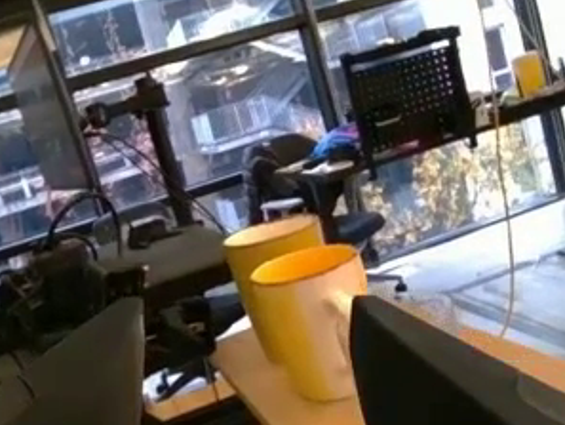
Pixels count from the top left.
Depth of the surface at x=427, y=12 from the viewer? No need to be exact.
About 4.4 m.

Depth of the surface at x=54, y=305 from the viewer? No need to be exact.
About 0.6 m.

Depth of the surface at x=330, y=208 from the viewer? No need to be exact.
About 3.0 m.

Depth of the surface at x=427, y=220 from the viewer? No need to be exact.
About 4.3 m.

